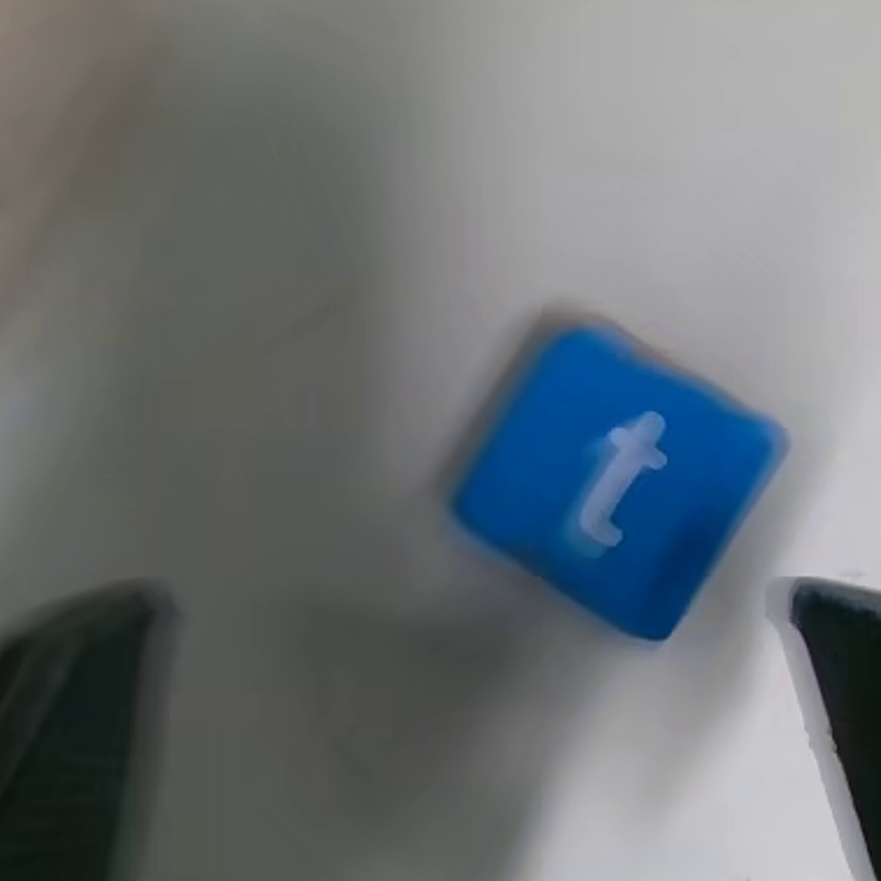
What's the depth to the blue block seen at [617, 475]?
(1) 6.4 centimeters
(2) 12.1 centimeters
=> (2)
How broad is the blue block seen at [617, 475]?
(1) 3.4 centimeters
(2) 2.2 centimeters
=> (1)
